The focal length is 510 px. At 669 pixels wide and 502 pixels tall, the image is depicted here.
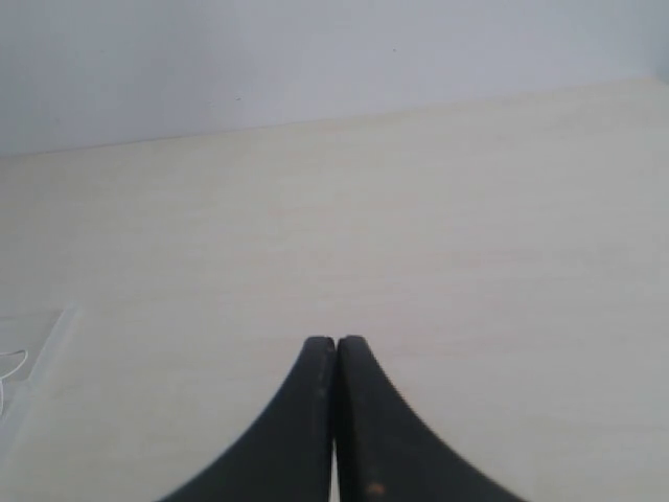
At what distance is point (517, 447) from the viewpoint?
283 millimetres

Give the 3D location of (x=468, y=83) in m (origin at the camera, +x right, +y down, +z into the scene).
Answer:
(0.176, -0.191, 0.670)

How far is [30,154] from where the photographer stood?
0.72 m

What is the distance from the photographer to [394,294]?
0.40 m

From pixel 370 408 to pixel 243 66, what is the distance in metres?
0.63

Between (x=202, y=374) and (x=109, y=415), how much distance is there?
0.201ft

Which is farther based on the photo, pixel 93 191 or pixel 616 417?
pixel 93 191

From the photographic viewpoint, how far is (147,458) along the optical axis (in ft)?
1.00

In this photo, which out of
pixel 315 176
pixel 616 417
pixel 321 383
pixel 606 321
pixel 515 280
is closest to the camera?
pixel 321 383

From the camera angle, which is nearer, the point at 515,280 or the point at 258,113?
the point at 515,280

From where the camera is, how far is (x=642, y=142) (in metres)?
0.54

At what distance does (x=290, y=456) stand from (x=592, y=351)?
0.31 m

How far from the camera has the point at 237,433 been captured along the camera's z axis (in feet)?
1.02

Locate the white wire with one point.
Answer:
(25, 356)

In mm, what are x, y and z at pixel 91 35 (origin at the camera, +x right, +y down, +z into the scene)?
(-297, -240, 639)

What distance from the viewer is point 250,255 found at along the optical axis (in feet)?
1.51

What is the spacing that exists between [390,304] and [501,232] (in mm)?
127

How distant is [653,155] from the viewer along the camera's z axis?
512mm
